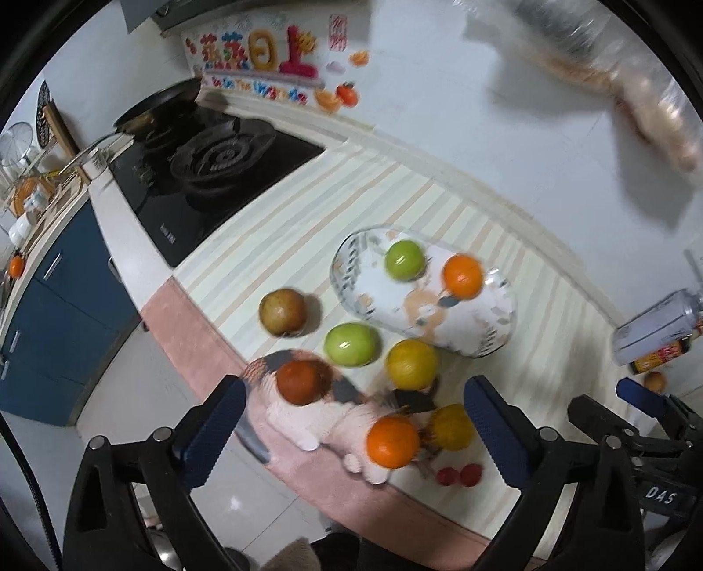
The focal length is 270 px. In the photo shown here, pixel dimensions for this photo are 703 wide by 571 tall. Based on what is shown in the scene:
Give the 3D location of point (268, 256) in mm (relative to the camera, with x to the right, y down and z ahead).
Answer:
(-135, -67, 409)

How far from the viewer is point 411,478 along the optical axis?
28.2 centimetres

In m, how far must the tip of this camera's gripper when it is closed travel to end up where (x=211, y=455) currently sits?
0.078

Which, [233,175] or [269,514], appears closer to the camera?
[233,175]

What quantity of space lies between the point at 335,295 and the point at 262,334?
0.118m

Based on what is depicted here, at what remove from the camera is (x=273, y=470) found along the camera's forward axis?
281 mm

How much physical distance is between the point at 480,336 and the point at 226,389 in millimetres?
351

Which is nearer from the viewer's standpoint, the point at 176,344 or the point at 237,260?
the point at 176,344

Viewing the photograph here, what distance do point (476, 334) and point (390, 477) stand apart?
22.8 centimetres

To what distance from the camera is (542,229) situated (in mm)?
410

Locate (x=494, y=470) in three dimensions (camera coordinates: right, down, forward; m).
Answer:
(0.195, 0.238, 0.282)

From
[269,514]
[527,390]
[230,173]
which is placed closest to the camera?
[527,390]

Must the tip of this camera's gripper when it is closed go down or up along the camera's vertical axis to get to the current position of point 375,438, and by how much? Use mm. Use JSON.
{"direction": "down", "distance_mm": 118}

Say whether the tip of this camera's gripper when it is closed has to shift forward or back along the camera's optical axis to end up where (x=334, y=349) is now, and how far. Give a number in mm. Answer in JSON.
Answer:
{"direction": "forward", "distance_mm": 177}

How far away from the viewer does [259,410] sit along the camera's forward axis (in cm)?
31.3

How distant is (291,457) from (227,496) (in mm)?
971

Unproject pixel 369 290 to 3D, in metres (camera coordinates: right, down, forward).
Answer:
(0.022, -0.012, 0.382)

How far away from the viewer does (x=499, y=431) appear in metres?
0.075

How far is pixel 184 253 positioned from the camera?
1.326 ft

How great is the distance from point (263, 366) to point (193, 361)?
112 mm

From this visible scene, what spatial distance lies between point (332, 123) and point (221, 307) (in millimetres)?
478

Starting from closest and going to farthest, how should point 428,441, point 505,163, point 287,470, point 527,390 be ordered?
1. point 287,470
2. point 428,441
3. point 527,390
4. point 505,163

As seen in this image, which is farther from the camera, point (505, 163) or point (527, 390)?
point (505, 163)

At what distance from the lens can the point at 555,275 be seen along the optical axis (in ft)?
1.384

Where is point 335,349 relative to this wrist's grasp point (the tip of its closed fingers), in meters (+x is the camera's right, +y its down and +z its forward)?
(-0.021, 0.024, 0.177)

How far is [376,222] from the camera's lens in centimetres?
44.6

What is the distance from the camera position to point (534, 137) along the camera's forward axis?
296mm
